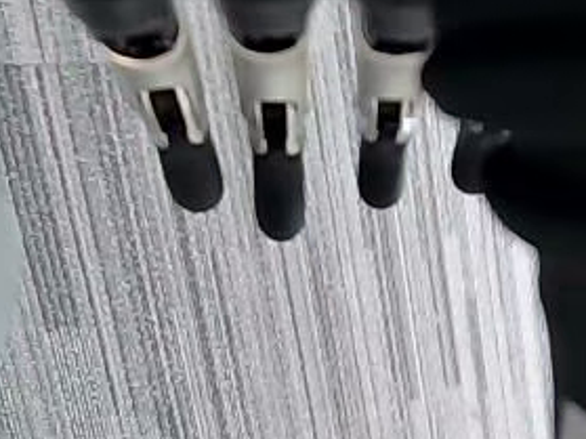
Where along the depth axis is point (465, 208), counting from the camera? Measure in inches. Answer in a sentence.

From the viewpoint of this photo, point (465, 208) is 29.7 inches away.

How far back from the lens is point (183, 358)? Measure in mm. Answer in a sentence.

The distance from the camera to point (183, 358) is 605 millimetres.

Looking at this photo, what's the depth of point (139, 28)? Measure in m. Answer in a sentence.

The z-distance from the camera to point (139, 28) is 0.119 metres.

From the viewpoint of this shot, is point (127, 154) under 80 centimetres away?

Yes.

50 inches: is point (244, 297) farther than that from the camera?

No.

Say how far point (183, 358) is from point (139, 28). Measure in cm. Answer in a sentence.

The segment joining point (183, 358) and point (139, 28) has a length of 51.8 centimetres.

